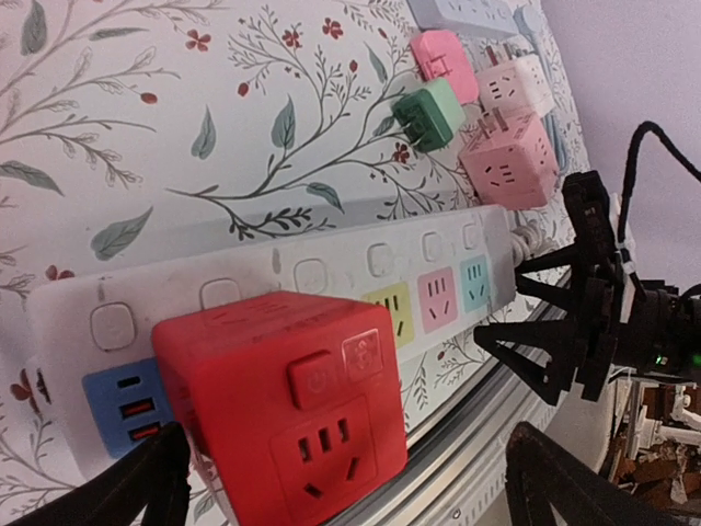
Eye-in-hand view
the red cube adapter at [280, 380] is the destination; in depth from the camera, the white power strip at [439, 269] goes closer
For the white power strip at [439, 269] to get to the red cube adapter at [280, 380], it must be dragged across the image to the left.
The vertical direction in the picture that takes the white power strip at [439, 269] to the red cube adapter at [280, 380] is down.
